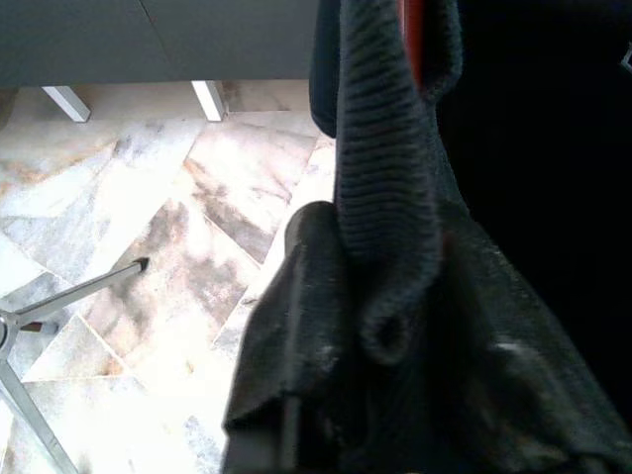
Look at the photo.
> Estimate how far the surface at (162, 233) lies from the surface at (46, 333) in the physical scene. (in millimetres) Digits only.
315
> Estimate how far the surface at (56, 160) lies from the surface at (53, 303) in the physical scene. (in millimetres) Digits only.
537
> Estimate how far the surface at (188, 139) lies from the surface at (253, 120) in the physical scene. (in millimetres) Digits only.
168
> Need depth of the surface at (53, 303) from the camera. (in millimetres) Digits only.
642
